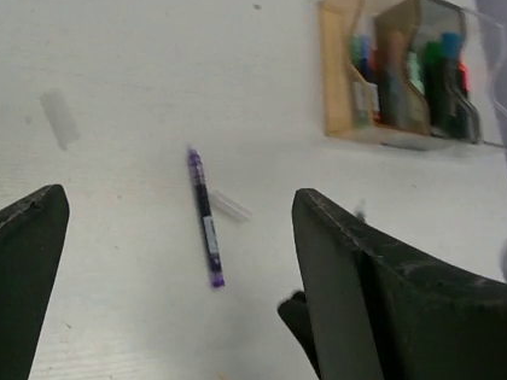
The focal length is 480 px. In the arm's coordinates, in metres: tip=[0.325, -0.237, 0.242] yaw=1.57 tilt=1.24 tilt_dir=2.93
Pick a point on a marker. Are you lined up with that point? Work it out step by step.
Marker: at (194, 161)
Going straight down, the gripper lands at: (28, 247)
Error right in the image ≈ 0.126 m
Error up in the image ≈ 0.077 m
Image right, in the arm's axes = (cos(yaw), sin(yaw)) = (cos(1.57), sin(1.57)) = (0.001, 1.000)
Image up, in the arm's axes = (-sin(yaw), cos(yaw)) = (-1.000, 0.001)
Move = error right * image right + error up * image up = 0.126 * (0.001, 1.000) + 0.077 * (-1.000, 0.001) = (-0.077, 0.126) m
Target = tip + move = (0.325, -0.237) + (-0.077, 0.126) = (0.248, -0.111) m
Length of the move = sqrt((-0.077)^2 + 0.126^2) = 0.148 m
Lined up (within 0.02 m)? 0.148 >= 0.02, so no
